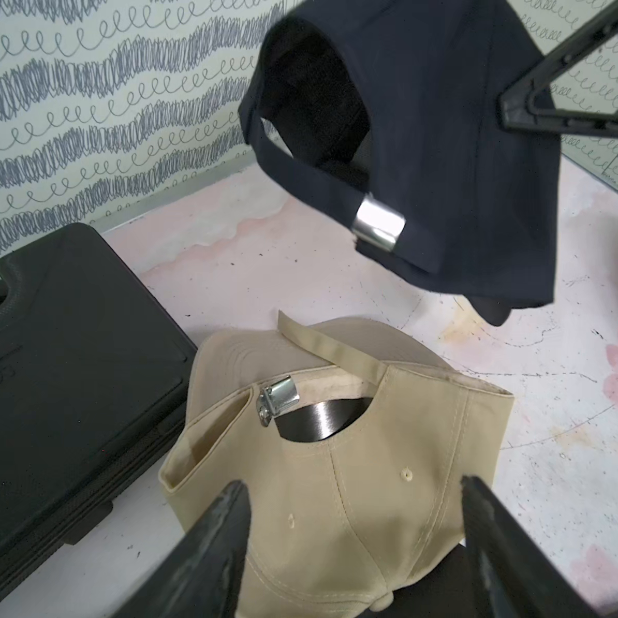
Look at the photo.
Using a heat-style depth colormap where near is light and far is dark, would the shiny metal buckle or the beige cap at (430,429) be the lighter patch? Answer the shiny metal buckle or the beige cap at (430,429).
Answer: the shiny metal buckle
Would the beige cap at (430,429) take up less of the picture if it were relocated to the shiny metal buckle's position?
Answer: no
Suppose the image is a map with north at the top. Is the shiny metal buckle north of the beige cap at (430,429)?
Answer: yes
